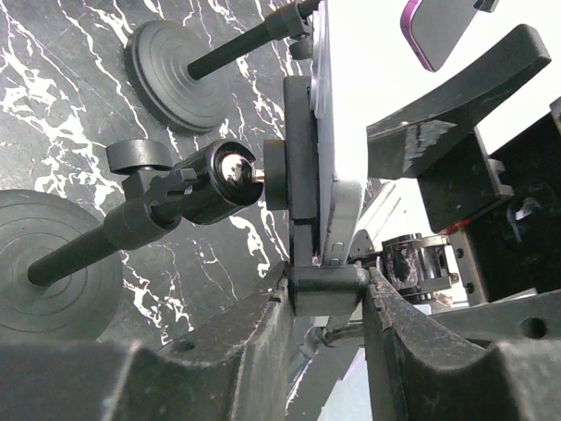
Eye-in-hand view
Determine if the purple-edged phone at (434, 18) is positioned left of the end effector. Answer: No.
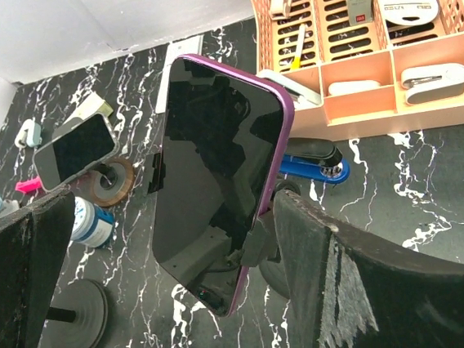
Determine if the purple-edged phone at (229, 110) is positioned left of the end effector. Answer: No.
